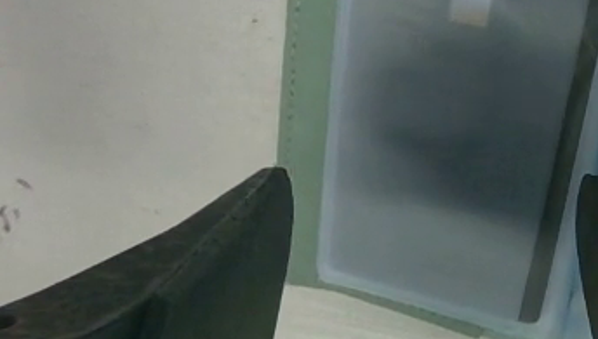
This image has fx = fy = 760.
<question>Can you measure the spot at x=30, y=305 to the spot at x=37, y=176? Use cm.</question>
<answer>15.3</answer>
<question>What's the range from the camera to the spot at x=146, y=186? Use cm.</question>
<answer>22.0</answer>
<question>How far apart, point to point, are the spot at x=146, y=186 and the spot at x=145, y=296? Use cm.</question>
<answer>13.3</answer>
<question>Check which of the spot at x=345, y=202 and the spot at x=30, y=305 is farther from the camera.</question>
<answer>spot at x=345, y=202</answer>
